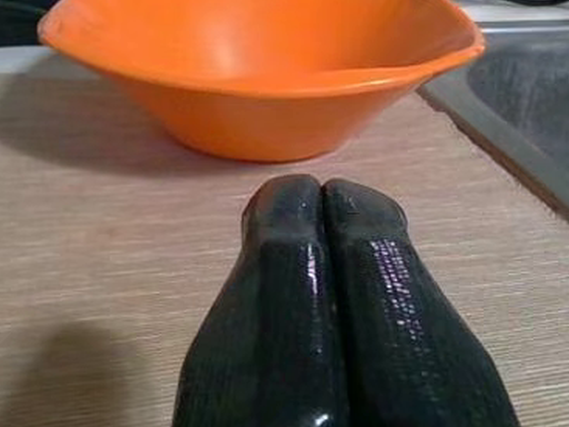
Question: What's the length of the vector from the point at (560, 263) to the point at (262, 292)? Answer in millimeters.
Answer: approximately 183 millimeters

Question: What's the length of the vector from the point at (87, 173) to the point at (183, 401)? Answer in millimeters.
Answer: approximately 210 millimeters

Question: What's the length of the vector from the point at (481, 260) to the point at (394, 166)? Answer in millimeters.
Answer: approximately 70 millimeters

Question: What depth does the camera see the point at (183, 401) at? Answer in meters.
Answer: approximately 0.065 meters

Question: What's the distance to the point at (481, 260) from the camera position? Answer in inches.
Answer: approximately 8.7 inches

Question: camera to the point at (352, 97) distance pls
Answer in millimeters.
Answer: approximately 209 millimeters

